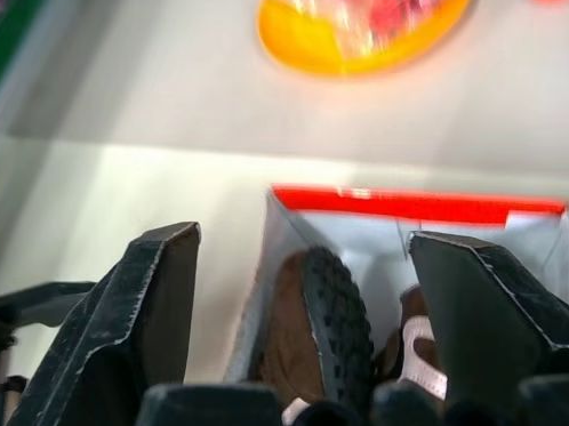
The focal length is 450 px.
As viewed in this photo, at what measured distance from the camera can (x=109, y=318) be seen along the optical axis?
6.2 centimetres

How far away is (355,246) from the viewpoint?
269 millimetres

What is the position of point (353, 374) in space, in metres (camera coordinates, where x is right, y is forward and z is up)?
(0.033, 0.212, -0.076)

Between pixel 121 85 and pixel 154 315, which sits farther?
pixel 121 85

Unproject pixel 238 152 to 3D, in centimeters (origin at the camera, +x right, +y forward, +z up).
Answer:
(-3.7, 35.7, 4.8)

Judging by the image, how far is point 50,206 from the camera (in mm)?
398

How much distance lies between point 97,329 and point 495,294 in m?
0.060

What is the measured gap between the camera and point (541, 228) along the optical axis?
0.189 metres

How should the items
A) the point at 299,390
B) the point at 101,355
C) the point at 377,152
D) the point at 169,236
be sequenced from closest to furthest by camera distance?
the point at 101,355
the point at 169,236
the point at 299,390
the point at 377,152

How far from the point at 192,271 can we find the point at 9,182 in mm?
416

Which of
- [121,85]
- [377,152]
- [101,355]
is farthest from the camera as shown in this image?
[121,85]

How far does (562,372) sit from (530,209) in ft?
0.472

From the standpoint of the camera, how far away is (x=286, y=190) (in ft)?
0.817

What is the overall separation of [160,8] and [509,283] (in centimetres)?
50.5

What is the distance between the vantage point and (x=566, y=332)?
2.47 inches

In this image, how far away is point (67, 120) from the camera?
44.5 cm

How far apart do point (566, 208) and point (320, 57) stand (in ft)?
0.794

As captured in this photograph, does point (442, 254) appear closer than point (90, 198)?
Yes

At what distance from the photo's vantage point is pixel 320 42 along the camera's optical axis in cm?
37.7

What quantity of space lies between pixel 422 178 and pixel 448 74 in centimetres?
9.1

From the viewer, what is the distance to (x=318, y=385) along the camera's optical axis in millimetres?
206

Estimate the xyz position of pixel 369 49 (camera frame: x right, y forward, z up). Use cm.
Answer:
(6.7, 35.9, 13.0)
